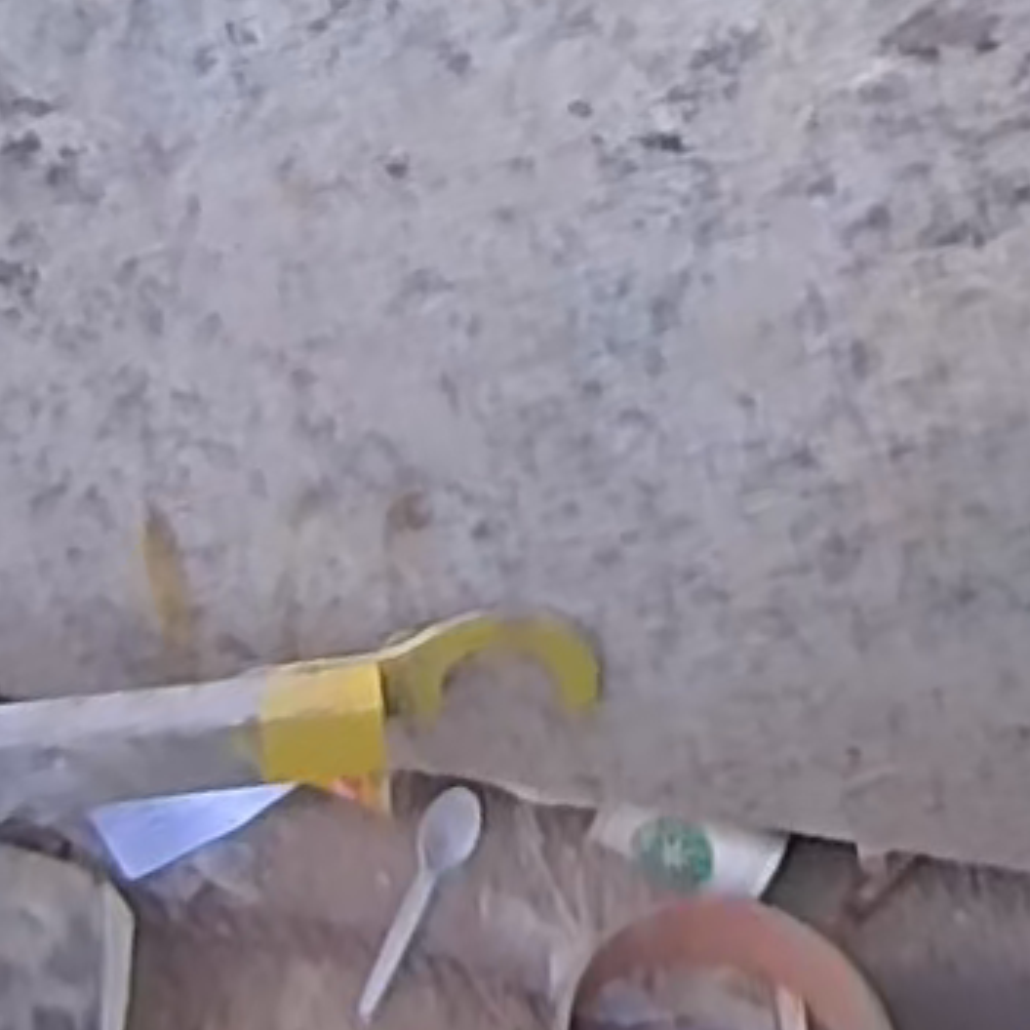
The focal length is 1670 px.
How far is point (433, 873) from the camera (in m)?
0.901
